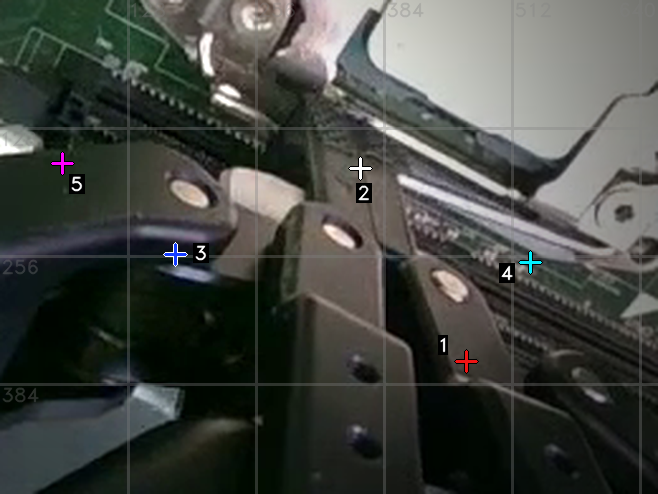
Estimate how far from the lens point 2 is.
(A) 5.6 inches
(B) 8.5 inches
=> A
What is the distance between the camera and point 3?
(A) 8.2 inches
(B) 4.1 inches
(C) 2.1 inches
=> B
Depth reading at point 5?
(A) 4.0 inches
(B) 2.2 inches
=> A
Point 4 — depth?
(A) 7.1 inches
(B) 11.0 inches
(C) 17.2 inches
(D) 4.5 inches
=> A
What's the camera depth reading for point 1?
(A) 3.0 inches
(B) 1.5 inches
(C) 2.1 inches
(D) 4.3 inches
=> D
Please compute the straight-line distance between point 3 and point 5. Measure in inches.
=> 0.6 inches.
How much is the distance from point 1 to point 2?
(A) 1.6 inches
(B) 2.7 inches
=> A
